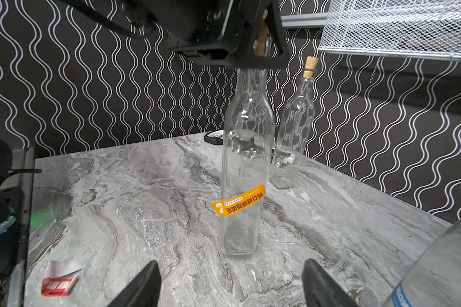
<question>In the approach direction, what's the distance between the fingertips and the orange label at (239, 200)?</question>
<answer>12.8 cm</answer>
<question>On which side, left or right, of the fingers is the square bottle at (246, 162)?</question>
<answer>right</answer>
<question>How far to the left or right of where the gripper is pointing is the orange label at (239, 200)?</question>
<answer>0.5 cm right</answer>
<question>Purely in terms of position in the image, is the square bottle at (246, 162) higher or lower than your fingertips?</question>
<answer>higher</answer>
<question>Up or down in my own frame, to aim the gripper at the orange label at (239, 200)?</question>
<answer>down</answer>
